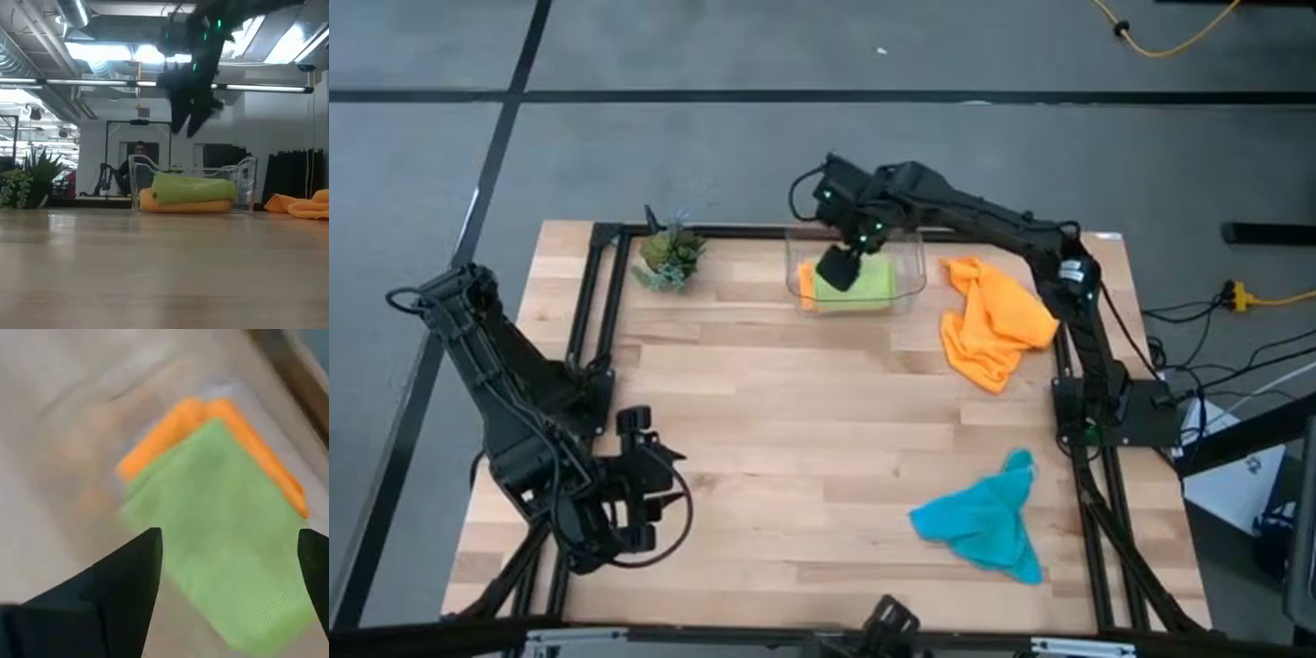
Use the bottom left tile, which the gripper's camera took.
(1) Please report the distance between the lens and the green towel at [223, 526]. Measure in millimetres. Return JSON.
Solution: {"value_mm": 210}
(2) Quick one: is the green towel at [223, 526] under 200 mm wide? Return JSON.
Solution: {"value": true}
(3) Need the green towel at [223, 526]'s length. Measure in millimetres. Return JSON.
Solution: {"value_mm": 159}
